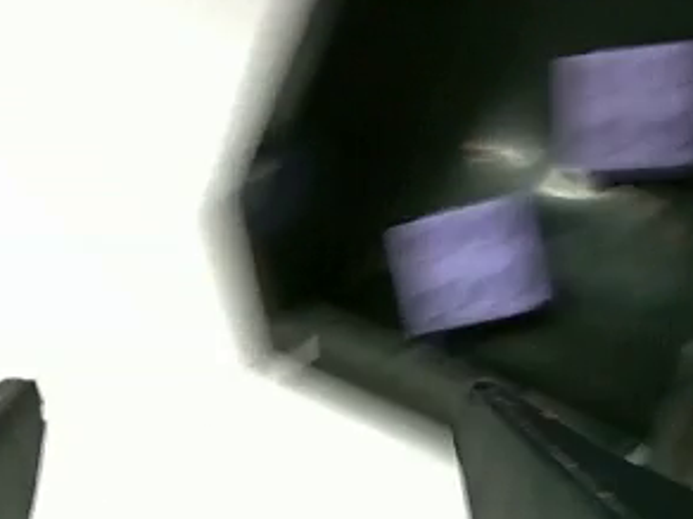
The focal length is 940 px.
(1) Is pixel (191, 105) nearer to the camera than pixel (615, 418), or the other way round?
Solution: pixel (615, 418)
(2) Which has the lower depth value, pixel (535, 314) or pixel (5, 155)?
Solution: pixel (535, 314)
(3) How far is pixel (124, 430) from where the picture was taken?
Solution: 32.3 centimeters
